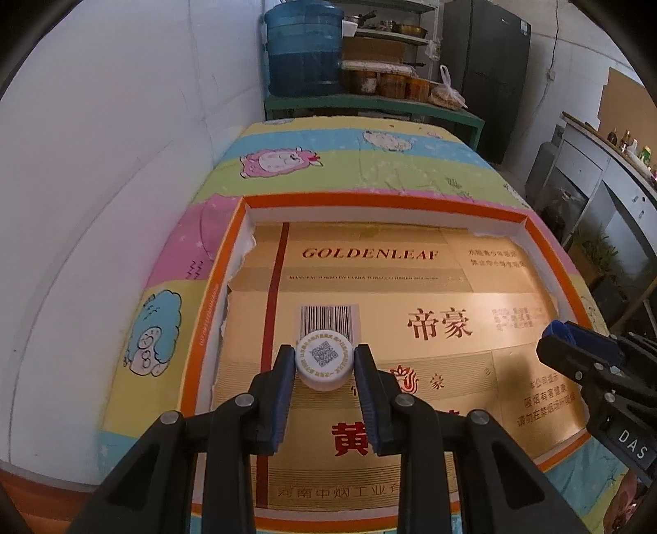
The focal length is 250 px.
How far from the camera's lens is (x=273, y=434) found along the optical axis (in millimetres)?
67

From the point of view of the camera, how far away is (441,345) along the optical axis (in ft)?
0.484

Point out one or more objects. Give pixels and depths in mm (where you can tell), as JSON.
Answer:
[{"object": "blue water jug", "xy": [304, 54]}, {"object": "green shelf", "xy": [369, 104], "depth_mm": 674}, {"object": "white wall", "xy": [102, 164]}, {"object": "orange-rimmed tray", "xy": [381, 200], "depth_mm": 209}, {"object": "striped cartoon-sheep cloth", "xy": [369, 164], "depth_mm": 318}, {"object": "white bottle cap", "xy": [324, 360], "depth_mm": 117}]

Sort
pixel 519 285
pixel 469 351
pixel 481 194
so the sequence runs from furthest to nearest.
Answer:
1. pixel 481 194
2. pixel 519 285
3. pixel 469 351

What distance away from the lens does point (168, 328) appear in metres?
0.159

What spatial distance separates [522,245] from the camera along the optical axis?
21.2 centimetres

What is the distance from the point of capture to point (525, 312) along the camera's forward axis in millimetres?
161

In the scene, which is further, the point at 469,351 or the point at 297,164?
the point at 297,164

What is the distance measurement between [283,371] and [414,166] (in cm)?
34.0

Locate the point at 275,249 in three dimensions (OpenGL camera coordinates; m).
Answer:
(-0.041, 0.030, -0.203)

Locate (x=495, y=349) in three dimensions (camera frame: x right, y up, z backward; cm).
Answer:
(12.0, -4.4, -14.5)

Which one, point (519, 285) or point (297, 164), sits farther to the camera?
point (297, 164)

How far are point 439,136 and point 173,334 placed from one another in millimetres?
595

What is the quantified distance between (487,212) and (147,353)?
32.5 cm

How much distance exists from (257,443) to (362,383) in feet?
0.160

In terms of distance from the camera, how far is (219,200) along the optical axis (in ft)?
0.860

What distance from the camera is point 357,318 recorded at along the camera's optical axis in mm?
158

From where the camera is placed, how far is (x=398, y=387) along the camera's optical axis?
0.290 ft
